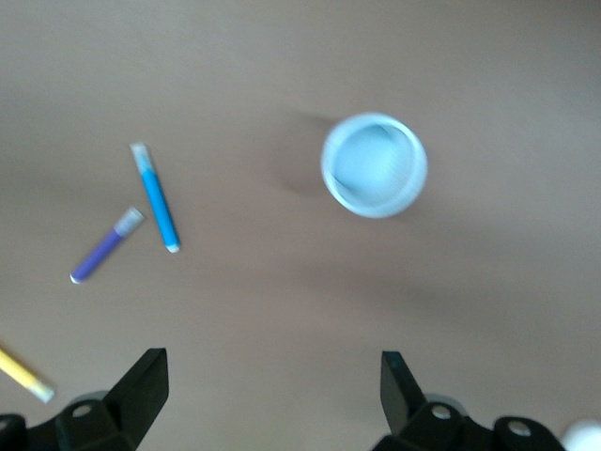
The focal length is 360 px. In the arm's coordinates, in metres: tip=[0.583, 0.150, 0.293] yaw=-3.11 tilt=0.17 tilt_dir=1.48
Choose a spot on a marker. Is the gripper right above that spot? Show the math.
Marker: at (138, 149)
Where the gripper would land: (296, 208)
Error right in the image ≈ -0.182 m
Error up in the image ≈ 0.074 m
Image right, in the arm's axes = (cos(yaw), sin(yaw)) = (cos(-3.11), sin(-3.11)) = (-1.000, -0.032)
Image up, in the arm's axes = (-sin(yaw), cos(yaw)) = (0.032, -1.000)
Move = error right × image right + error up × image up = -0.182 × (-1.000, -0.032) + 0.074 × (0.032, -1.000) = (0.184, -0.068) m
Goal = tip + move = (0.583, 0.150) + (0.184, -0.068) = (0.767, 0.082) m
Length of the move = √(0.184² + (-0.068)²) = 0.196 m
Lined up (within 0.02 m)? 0.196 ≥ 0.02, so no
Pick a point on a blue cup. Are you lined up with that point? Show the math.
Blue cup: at (374, 162)
Where the gripper would land: (296, 208)
Error right in the image ≈ 0.091 m
Error up in the image ≈ 0.057 m
Image right, in the arm's axes = (cos(yaw), sin(yaw)) = (cos(-3.11), sin(-3.11)) = (-1.000, -0.032)
Image up, in the arm's axes = (-sin(yaw), cos(yaw)) = (0.032, -1.000)
Move = error right × image right + error up × image up = 0.091 × (-1.000, -0.032) + 0.057 × (0.032, -1.000) = (-0.089, -0.060) m
Goal = tip + move = (0.583, 0.150) + (-0.089, -0.060) = (0.494, 0.090) m
Length of the move = √((-0.089)² + (-0.060)²) = 0.107 m
Lined up (within 0.02 m)? 0.107 ≥ 0.02, so no
